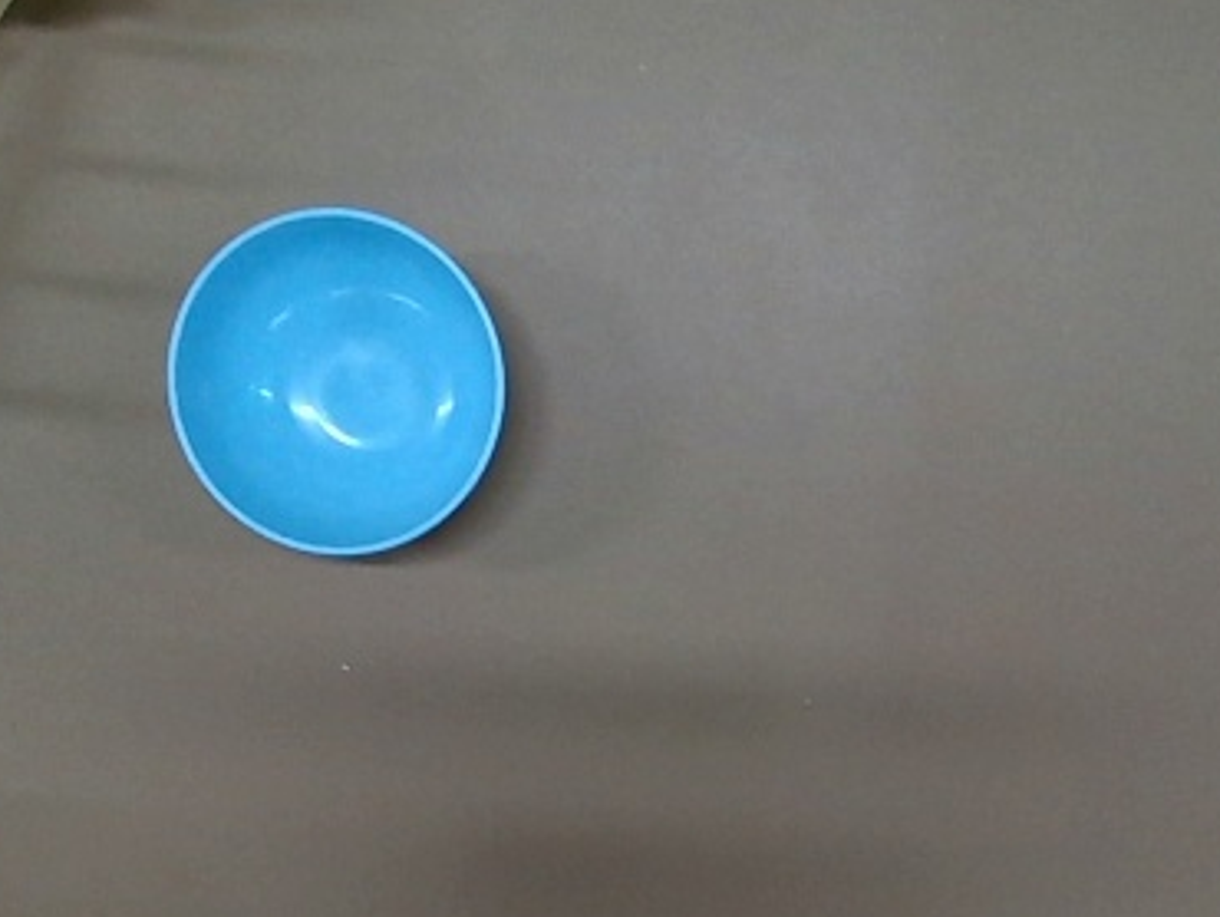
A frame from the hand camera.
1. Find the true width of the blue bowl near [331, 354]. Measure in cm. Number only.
13.2
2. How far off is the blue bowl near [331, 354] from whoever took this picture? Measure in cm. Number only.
53.7
